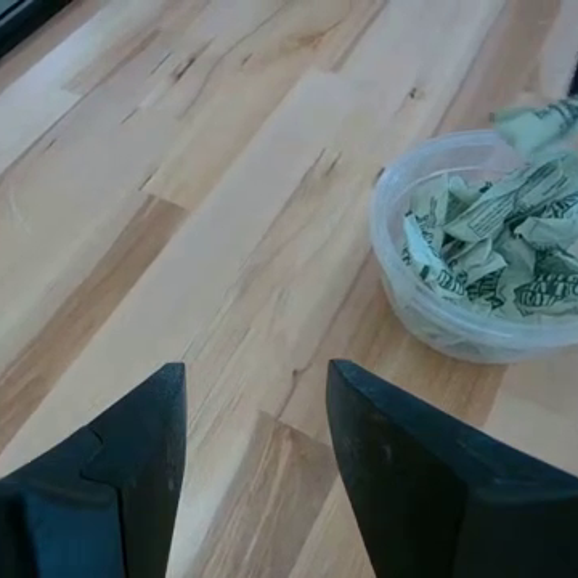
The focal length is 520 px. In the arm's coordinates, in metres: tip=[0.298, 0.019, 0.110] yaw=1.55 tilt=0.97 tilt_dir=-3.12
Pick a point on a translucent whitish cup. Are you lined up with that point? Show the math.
Translucent whitish cup: at (476, 337)
Going straight down, the gripper lands at: (259, 518)
Offset right in the picture ≈ 0.080 m
Offset up in the picture ≈ 0.048 m
Picture right, in the arm's axes = (cos(yaw), sin(yaw)) = (cos(1.55), sin(1.55)) = (0.021, 1.000)
Picture up, in the arm's axes = (-sin(yaw), cos(yaw)) = (-1.000, 0.021)
Move = offset right × picture right + offset up × picture up = 0.080 × (0.021, 1.000) + 0.048 × (-1.000, 0.021) = (-0.046, 0.081) m
Goal = tip + move = (0.298, 0.019) + (-0.046, 0.081) = (0.252, 0.100) m
Distance to move = √((-0.046)² + 0.081²) = 0.093 m
Lined up (within 0.02 m)? 0.093 ≥ 0.02, so no
